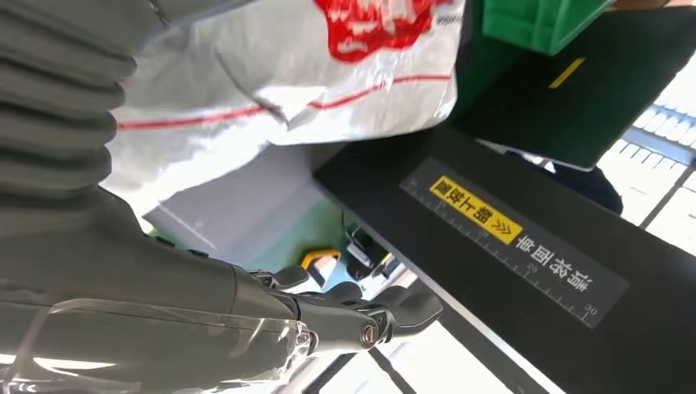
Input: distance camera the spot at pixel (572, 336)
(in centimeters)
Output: Roughly 25cm.
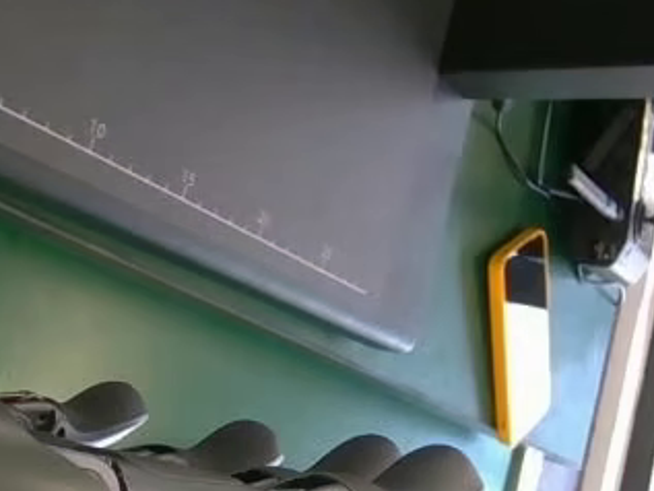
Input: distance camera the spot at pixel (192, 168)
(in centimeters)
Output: Roughly 36cm.
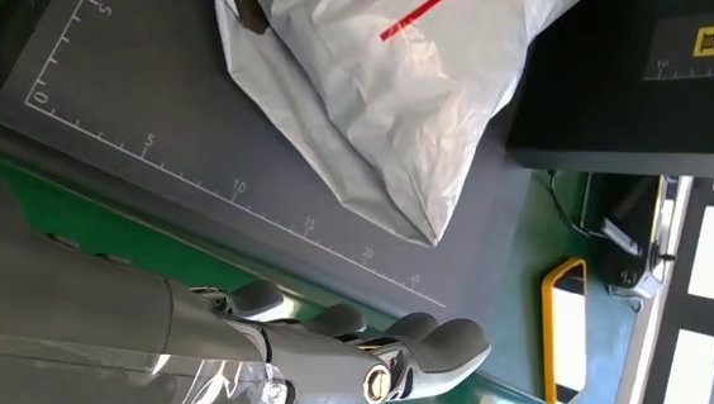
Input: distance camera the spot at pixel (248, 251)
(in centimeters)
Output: Roughly 29cm.
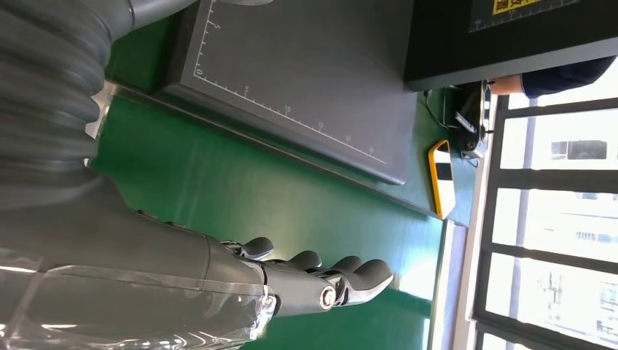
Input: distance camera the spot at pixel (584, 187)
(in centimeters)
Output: Roughly 275cm.
